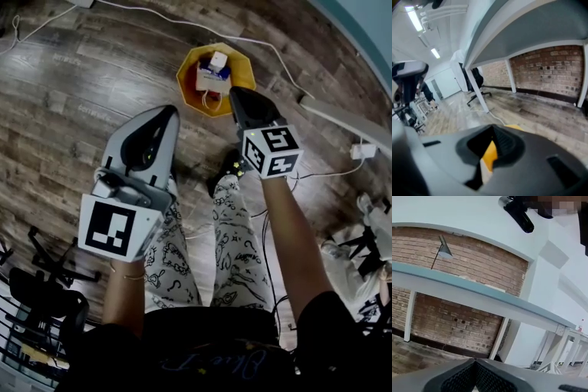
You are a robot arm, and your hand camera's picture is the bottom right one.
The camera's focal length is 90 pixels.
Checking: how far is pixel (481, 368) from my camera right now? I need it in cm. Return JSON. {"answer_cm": 8.0}
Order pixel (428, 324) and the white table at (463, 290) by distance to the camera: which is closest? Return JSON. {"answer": "white table at (463, 290)"}
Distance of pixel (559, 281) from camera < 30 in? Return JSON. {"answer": false}
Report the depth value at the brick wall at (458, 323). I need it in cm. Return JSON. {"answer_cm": 97.5}
